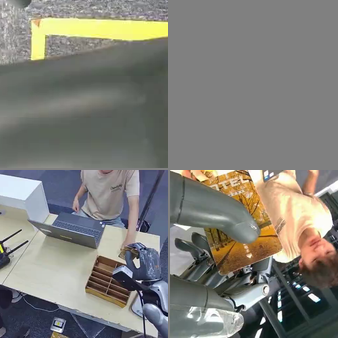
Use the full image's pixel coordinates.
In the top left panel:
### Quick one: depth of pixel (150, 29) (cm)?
about 58.8 centimeters

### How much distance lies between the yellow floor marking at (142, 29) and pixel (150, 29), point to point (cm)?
about 1.6 centimeters

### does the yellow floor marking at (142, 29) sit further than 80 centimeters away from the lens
no

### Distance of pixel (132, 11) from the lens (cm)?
about 59.7 centimeters

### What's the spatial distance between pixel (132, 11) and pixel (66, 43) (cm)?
about 17.7 centimeters

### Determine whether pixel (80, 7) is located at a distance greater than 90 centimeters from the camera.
no

